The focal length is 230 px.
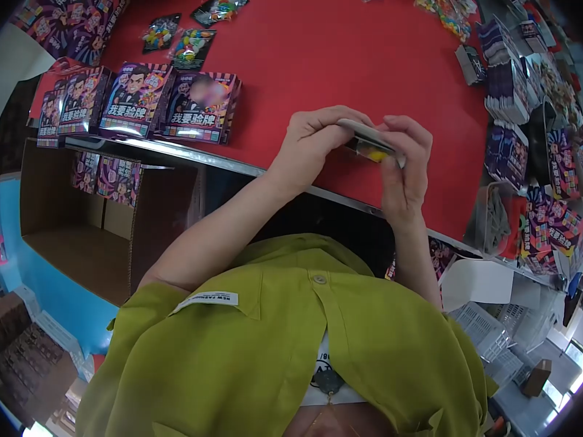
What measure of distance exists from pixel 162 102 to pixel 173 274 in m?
0.21

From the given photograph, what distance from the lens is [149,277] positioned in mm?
239

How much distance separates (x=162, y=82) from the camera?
198 mm

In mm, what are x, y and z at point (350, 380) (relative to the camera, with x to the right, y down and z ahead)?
(49, 134, 145)

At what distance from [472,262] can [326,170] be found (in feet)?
2.68

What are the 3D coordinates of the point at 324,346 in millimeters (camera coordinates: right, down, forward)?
(29, 108, 166)

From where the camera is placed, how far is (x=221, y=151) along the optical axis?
11.81 inches

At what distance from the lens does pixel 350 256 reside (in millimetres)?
344

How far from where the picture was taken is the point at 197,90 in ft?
0.78

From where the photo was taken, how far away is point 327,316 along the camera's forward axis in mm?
175

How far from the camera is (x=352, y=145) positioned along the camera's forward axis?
0.714 feet

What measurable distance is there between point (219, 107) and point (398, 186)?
0.743 ft

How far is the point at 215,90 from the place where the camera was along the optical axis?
0.783 feet

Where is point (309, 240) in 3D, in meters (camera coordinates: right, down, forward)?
(0.027, 0.033, 0.333)

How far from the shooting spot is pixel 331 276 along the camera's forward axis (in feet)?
0.73
